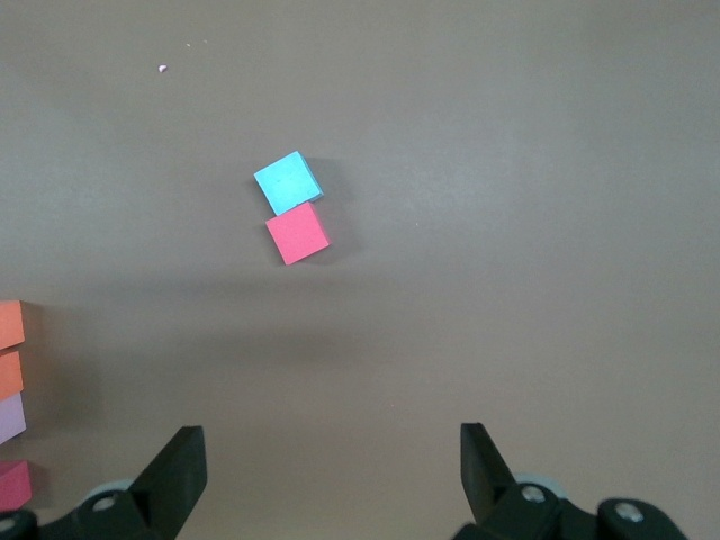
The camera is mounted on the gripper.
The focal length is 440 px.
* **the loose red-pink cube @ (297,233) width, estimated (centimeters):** 6.1
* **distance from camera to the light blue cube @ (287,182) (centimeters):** 52.8
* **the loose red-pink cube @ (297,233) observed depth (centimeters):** 53.5
